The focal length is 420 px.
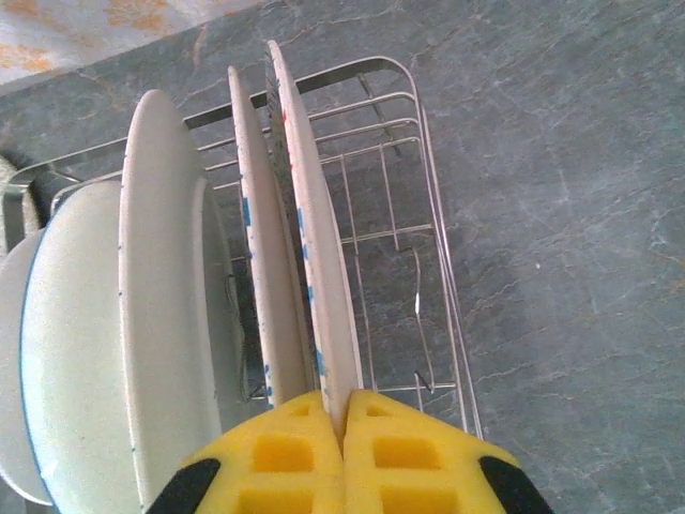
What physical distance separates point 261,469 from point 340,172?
0.936ft

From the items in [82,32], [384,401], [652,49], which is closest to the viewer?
[384,401]

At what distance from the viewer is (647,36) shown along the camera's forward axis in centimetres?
26.9

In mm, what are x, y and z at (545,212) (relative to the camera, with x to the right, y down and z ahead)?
(137, -28, 287)

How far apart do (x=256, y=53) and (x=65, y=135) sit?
0.767 ft

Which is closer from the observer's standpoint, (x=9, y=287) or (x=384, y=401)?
(x=384, y=401)

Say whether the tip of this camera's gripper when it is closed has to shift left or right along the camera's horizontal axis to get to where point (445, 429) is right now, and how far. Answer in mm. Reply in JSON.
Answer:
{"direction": "right", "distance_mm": 17}

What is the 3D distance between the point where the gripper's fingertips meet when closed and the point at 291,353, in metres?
0.020

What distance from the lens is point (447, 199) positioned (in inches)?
12.13

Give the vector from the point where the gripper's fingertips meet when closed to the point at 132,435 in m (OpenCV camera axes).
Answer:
(-0.051, 0.008, 0.005)

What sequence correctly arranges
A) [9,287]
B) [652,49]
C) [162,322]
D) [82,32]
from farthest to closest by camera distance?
[82,32], [652,49], [9,287], [162,322]

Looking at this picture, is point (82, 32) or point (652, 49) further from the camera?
point (82, 32)

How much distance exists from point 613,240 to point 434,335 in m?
0.136

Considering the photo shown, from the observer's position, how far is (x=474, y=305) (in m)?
0.300

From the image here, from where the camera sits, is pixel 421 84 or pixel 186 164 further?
pixel 421 84

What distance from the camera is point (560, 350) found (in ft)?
0.926

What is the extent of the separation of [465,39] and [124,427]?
0.323 meters

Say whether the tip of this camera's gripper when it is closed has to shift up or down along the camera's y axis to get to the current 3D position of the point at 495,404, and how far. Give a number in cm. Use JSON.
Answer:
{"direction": "down", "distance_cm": 7.1}

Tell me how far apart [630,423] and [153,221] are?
0.305m

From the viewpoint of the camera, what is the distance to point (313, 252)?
8.5 cm

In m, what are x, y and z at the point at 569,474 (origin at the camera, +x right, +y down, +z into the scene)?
(0.150, 0.149, 0.279)

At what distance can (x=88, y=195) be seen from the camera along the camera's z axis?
0.207 meters

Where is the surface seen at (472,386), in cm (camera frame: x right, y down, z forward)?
(9.0, 9.5, 29.8)

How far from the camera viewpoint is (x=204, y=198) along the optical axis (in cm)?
19.0

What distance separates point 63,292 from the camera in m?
0.171

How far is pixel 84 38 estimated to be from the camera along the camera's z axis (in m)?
0.387

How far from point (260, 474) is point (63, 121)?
50.3cm
